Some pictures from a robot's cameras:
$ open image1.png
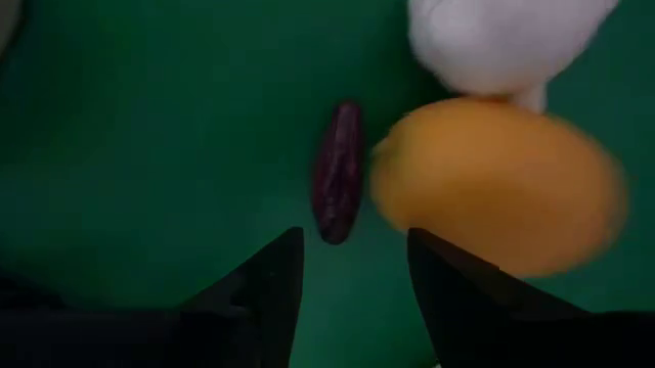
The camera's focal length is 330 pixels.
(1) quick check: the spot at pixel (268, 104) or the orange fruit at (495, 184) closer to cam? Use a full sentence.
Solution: Of the spot at pixel (268, 104) and the orange fruit at (495, 184), the one in front from the camera's view is the orange fruit at (495, 184).
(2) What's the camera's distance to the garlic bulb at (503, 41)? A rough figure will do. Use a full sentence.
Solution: In this image, the depth of the garlic bulb at (503, 41) is roughly 9 cm.
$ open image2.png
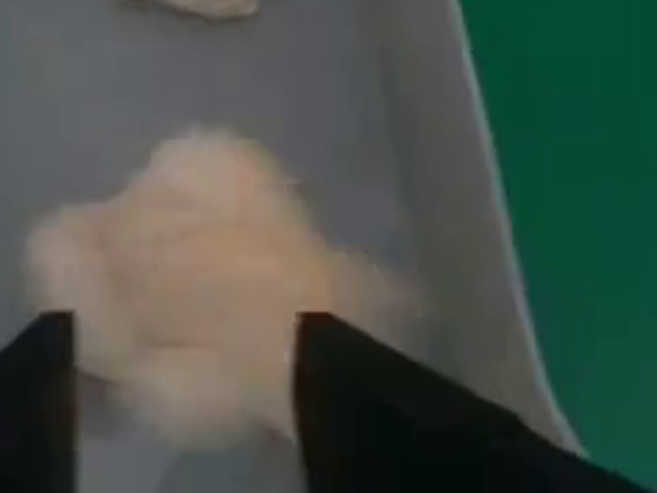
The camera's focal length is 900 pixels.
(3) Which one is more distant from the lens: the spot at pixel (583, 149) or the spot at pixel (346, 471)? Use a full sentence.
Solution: Between the spot at pixel (583, 149) and the spot at pixel (346, 471), the one lying at greater depth is the spot at pixel (583, 149).
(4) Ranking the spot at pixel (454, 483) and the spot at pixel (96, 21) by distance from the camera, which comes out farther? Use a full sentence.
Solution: Depth comparison of the spot at pixel (454, 483) and the spot at pixel (96, 21): the farther is the spot at pixel (96, 21).
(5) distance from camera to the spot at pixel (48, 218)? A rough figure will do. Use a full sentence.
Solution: The range from the camera to the spot at pixel (48, 218) is 22 cm.
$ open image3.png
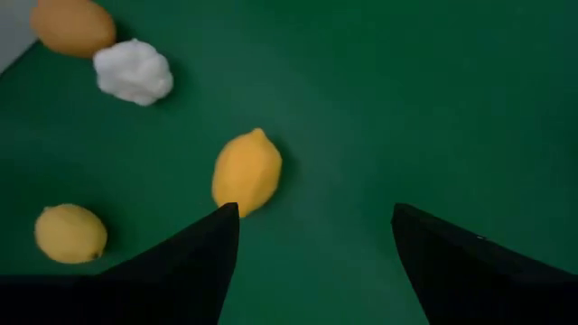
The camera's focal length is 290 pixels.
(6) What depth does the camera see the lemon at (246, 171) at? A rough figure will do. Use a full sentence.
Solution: The camera depth at the lemon at (246, 171) is 21 cm.
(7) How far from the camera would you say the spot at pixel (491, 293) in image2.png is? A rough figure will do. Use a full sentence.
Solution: In camera coordinates, the spot at pixel (491, 293) in image2.png has a depth of 20 cm.
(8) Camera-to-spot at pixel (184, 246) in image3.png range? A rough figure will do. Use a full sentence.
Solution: The spot at pixel (184, 246) in image3.png sits 7 cm from the camera.
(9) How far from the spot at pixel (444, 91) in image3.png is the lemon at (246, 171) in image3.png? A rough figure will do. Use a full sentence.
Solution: The direct distance between the lemon at (246, 171) in image3.png and the spot at pixel (444, 91) in image3.png works out to 16 cm.
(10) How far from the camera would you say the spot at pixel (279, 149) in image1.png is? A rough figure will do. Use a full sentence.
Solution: In camera coordinates, the spot at pixel (279, 149) in image1.png has a depth of 15 cm.
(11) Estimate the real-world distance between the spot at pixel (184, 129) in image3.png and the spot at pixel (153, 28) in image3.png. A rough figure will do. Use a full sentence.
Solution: The vector from the spot at pixel (184, 129) in image3.png to the spot at pixel (153, 28) in image3.png has a length of 11 cm.
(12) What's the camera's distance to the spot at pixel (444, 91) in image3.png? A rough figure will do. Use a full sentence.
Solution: Along the camera's viewing axis, the spot at pixel (444, 91) in image3.png is 22 cm out.
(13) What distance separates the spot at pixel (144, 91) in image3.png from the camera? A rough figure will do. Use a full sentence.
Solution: Looking through the camera, the spot at pixel (144, 91) in image3.png is about 26 cm away.
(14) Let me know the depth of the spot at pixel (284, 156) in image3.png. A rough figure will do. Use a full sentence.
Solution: The spot at pixel (284, 156) in image3.png lies at roughly 25 cm from the camera.
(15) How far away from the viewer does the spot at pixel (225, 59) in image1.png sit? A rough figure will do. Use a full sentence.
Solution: Looking through the camera, the spot at pixel (225, 59) in image1.png is about 14 cm away.
